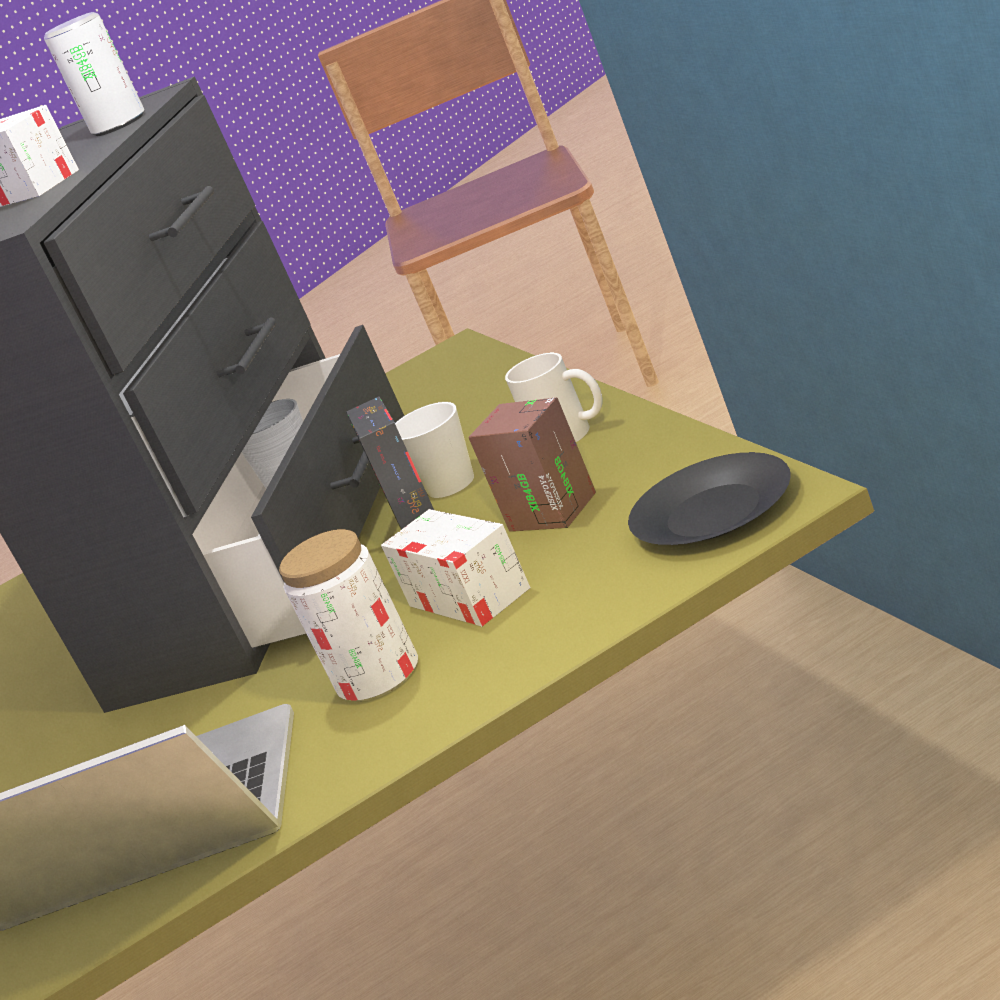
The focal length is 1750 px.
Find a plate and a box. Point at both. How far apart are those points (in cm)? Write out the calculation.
Plate: pixel (709, 498), depth ~ 178.0 cm
Box: pixel (390, 461), depth ~ 183.9 cm
Gap across the image ~ 33.1 cm
Depth gap = 183.9 - 178.0 = 5.9 cm
Distance = sqrt(gap across the image**2 + depth gap**2) = sqrt(33.1**2 + 5.9**2) = 33.6 cm
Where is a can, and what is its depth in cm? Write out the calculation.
Pixel: (94, 74)
Edges: (68, 21), (121, 127)
Size in the image = sqrt((121 - 68)**2 + (127 - 21)**2) = 119 px
Physical size ~ 12.4 cm
Depth = focal length * physical size / size in the image = 1750 * 12.4 / 119 = 182.4 cm
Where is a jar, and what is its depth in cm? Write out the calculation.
Pixel: (348, 615)
Edges: (310, 538), (387, 693)
Size in the image = sqrt((387 - 310)**2 + (693 - 538)**2) = 173 px
Physical size ~ 16.6 cm
Depth = focal length * physical size / size in the image = 1750 * 16.6 / 173 = 167.9 cm
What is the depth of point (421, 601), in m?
1.804
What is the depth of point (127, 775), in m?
1.428
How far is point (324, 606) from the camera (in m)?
1.639
